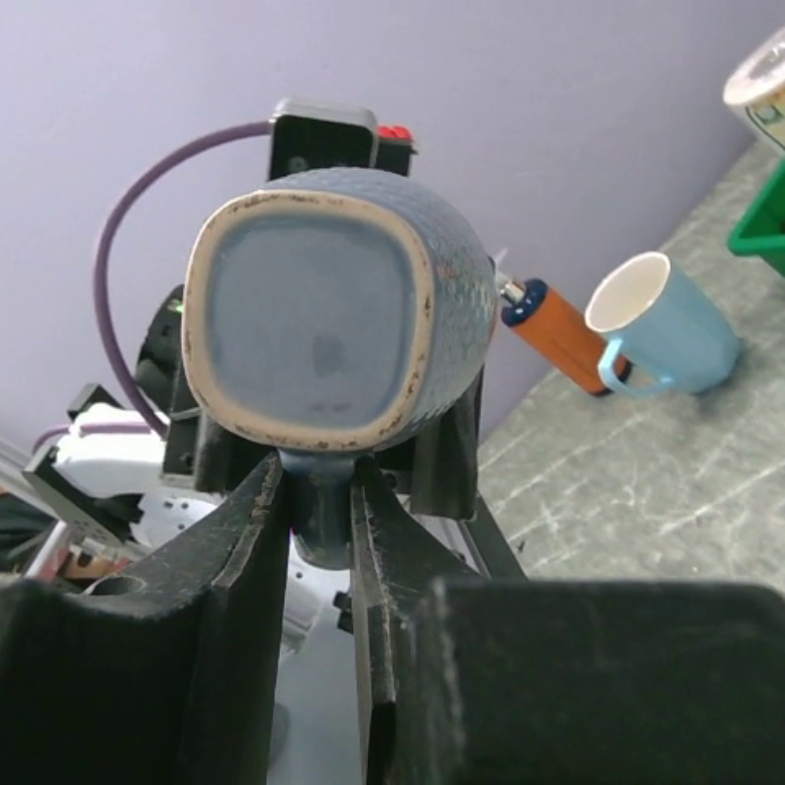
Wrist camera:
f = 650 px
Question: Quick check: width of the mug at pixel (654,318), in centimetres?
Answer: 11 cm

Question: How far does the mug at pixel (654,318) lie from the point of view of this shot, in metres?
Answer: 0.50 m

